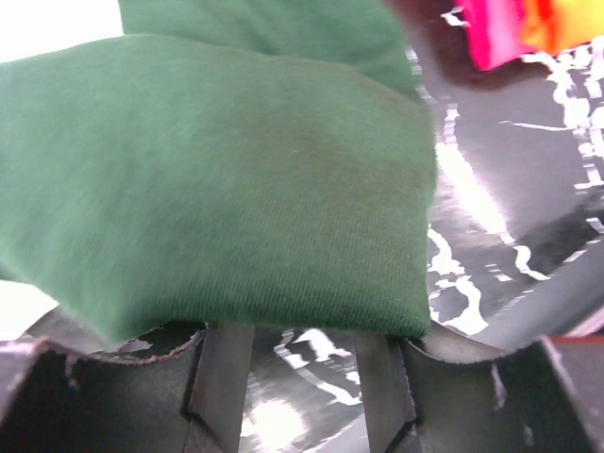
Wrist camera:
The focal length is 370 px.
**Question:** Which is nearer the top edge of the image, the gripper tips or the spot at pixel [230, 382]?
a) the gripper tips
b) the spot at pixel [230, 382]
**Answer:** a)

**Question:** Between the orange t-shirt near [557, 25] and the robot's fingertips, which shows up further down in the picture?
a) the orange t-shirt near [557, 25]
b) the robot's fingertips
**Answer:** b)

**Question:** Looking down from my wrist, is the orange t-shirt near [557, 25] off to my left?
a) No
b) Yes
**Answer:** a)

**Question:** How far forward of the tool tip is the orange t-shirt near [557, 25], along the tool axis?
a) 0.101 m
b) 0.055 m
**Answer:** b)

